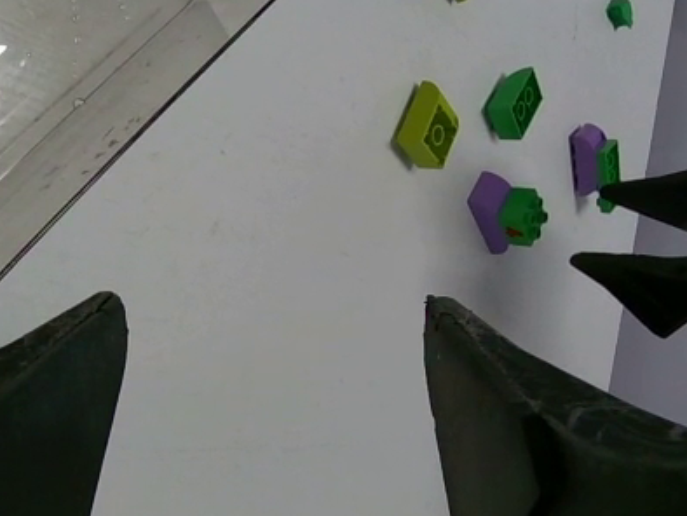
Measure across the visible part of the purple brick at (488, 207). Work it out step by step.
True size ≈ 5.6 cm
Edges: (487, 244), (489, 173)
Size in the image = √((489 - 487)² + (244 - 173)²) = 71 px
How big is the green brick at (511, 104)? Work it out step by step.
True size ≈ 5.6 cm
Edges: (497, 135), (530, 68)
Size in the image = √((530 - 497)² + (135 - 68)²) = 75 px
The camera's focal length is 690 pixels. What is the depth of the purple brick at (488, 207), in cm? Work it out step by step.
Distance from the camera = focal length · true size / size in the image = 690 · 5.6 / 71 = 54.4 cm
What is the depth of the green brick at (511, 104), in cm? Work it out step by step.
Distance from the camera = focal length · true size / size in the image = 690 · 5.6 / 75 = 51.5 cm
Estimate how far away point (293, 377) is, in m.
0.39
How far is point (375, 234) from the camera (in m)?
0.43
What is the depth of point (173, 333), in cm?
32.4
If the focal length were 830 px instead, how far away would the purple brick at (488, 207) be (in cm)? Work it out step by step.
Distance from the camera = focal length · true size / size in the image = 830 · 5.6 / 71 = 65.5 cm
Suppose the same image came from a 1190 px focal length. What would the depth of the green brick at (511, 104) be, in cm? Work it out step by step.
Distance from the camera = focal length · true size / size in the image = 1190 · 5.6 / 75 = 88.9 cm
